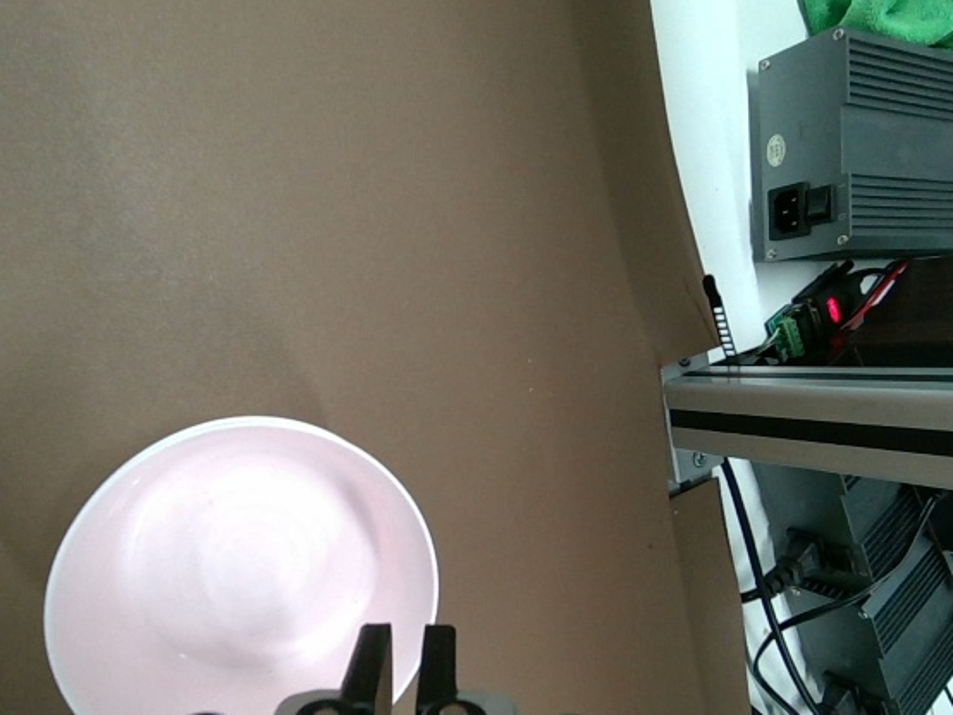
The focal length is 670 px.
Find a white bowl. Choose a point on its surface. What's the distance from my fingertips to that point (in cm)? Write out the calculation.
Where the fingertips would meet: pixel (409, 665), depth: about 16.4 cm
White bowl: pixel (217, 578), depth: about 25.1 cm
Forward = object depth - fingertip depth = 25.1 - 16.4 = 8.7 cm
Right of the fingertips: about -7.8 cm
Down from the fingertips: about 0.0 cm
Straight-line distance = sqrt(forward^2 + right^2 + down^2) = sqrt(8.7^2 + (-7.8)^2 + 0.0^2) = 11.7 cm
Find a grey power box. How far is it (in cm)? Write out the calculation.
Position in the image: (871, 126)
Edge pixels: (873, 35), (873, 255)
Size in pixels = 255 - 35 = 220 px
Real size: about 11.8 cm
Depth = focal length * real size / size in pixels = 670 * 11.8 / 220 = 35.9 cm
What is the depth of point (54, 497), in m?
0.235
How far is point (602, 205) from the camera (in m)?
0.345
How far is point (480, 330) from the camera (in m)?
0.315
